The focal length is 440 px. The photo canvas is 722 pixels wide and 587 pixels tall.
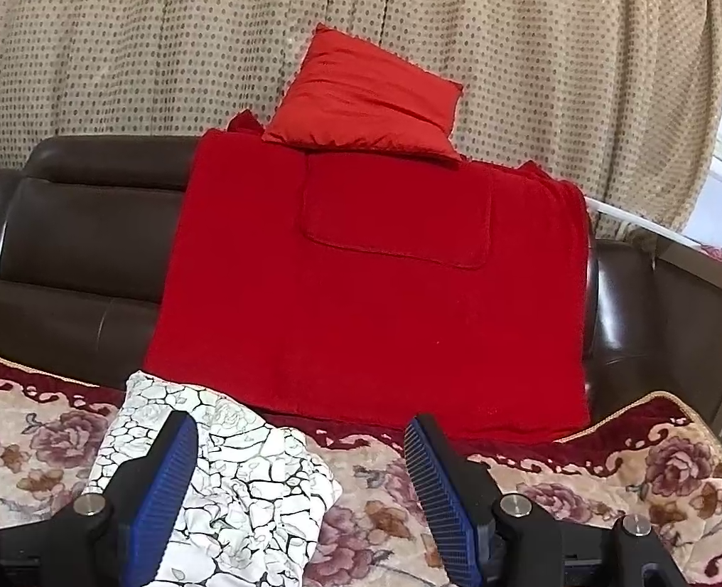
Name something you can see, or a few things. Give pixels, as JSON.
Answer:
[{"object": "floral red-bordered seat cover", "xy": [610, 520]}]

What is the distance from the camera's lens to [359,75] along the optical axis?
94.6cm

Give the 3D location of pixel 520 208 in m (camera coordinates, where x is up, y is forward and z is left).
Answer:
(0.189, 0.920, -0.363)

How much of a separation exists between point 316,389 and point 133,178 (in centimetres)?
60.6

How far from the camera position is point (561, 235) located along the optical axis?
0.916m

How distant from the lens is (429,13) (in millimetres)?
993

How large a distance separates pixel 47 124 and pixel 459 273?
1148 mm

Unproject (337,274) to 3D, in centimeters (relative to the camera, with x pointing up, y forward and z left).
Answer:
(3.7, 84.4, 4.6)

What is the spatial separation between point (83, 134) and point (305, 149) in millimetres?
638

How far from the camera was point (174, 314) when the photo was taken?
2.488 feet

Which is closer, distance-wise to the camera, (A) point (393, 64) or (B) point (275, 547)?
(B) point (275, 547)

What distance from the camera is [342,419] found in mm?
764

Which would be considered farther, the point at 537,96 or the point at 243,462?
the point at 537,96

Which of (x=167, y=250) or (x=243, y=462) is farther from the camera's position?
(x=167, y=250)

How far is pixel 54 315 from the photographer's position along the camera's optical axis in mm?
718

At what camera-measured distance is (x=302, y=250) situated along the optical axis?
2.788 feet

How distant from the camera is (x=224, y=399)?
52.4cm

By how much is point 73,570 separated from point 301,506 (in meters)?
0.447
